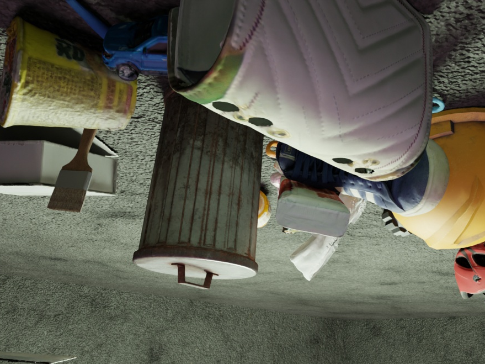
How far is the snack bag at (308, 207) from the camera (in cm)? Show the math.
Opposite edges: (277, 202), (350, 215)
Actual span across the line of sight ≈ 9.1 cm
Span in pixels = √((350 − 277)² + (215 − 202)²) = 74 px
Focal length ≈ 510 px
Distance = focal length × actual span ÷ span in pixels = 510 × 9.1 ÷ 74 = 62.7 cm
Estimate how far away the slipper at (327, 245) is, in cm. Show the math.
Opposite edges: (360, 198), (300, 272)
Actual span across the line of sight ≈ 16.4 cm
Span in pixels = √((360 − 300)² + (272 − 198)²) = 95 px
Distance = focal length × actual span ÷ span in pixels = 510 × 16.4 ÷ 95 = 88.0 cm
